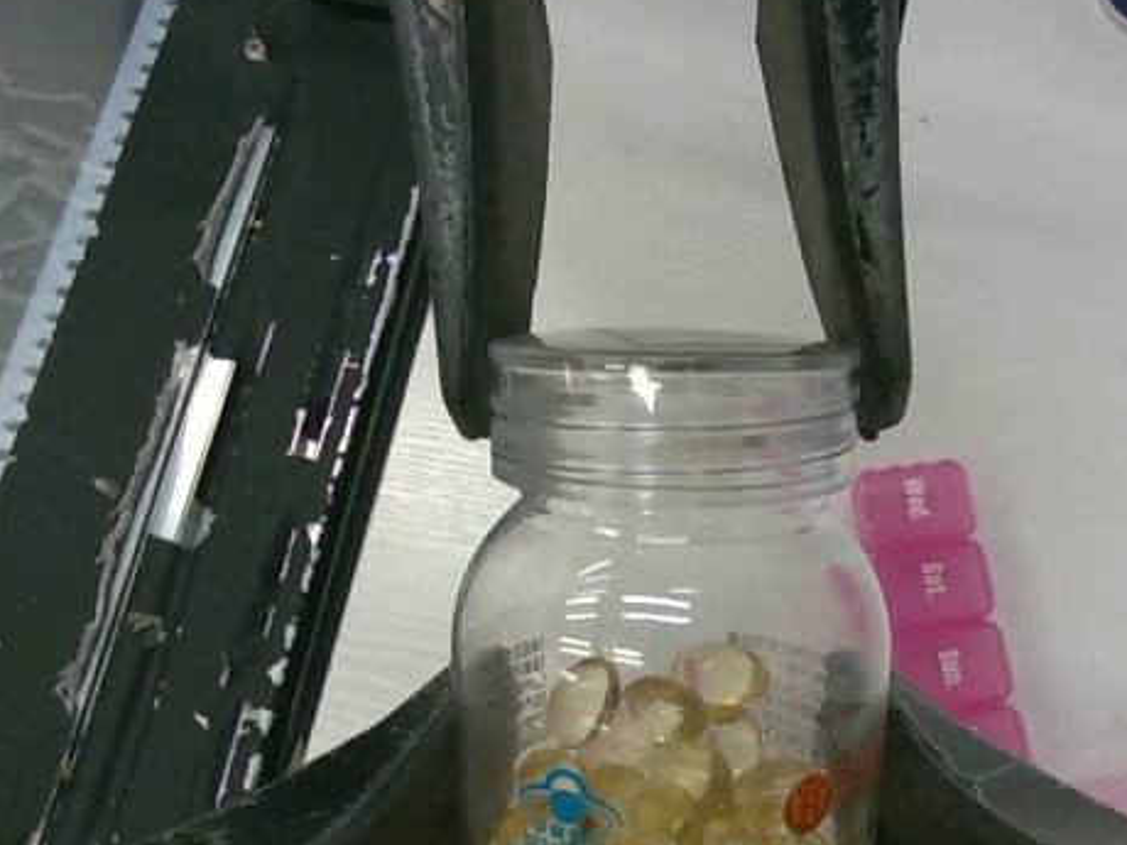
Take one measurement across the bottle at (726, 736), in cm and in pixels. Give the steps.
Real size ≈ 4.5 cm
Edges: (461, 736), (880, 736)
Apparent size = 880 - 461 = 419 px
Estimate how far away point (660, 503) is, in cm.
9.0
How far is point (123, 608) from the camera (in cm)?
32.3
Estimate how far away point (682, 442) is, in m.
0.088
